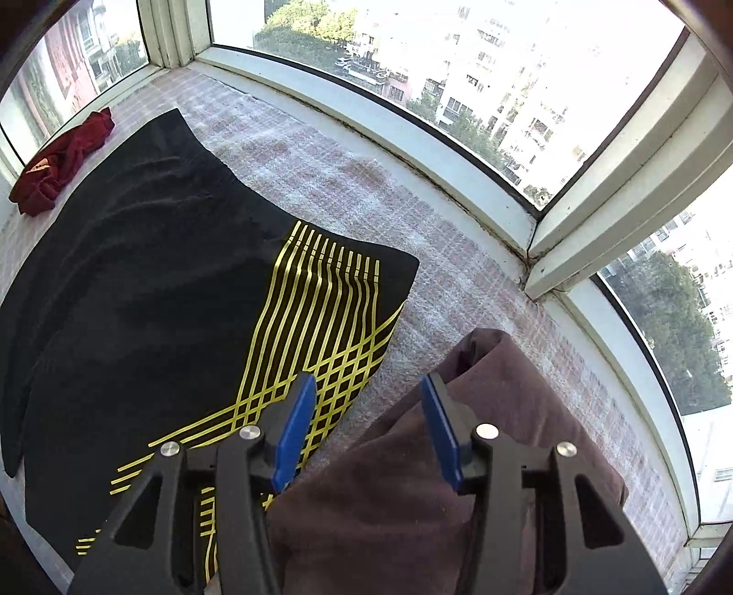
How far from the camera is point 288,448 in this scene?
0.076 metres

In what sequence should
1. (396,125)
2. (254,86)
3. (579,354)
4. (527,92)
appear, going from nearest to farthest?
(527,92), (579,354), (396,125), (254,86)

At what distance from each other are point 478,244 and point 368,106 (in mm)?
190

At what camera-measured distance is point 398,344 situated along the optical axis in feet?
0.612

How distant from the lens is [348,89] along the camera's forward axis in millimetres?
259

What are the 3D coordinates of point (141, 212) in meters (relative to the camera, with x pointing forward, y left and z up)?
(0.195, 0.210, 0.091)

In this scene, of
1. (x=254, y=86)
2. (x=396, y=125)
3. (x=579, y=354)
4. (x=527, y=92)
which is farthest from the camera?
(x=254, y=86)

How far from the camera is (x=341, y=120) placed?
257 mm

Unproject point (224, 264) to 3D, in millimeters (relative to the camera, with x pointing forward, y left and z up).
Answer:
(185, 101, 32)

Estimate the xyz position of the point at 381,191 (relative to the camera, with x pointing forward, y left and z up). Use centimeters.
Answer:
(23.0, -1.5, 10.2)

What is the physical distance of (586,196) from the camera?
0.135m

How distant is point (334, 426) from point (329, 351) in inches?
1.87

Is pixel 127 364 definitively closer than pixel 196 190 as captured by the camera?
Yes

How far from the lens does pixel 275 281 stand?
189 mm

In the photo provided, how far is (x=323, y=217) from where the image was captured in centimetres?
21.6

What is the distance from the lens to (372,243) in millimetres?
206

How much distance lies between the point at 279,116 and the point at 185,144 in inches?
4.48

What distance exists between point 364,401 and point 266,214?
15.7cm

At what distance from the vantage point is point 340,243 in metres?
0.205

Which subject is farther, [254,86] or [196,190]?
[254,86]

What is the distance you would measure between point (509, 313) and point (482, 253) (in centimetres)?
5.3

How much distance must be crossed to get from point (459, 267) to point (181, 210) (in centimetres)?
23.7
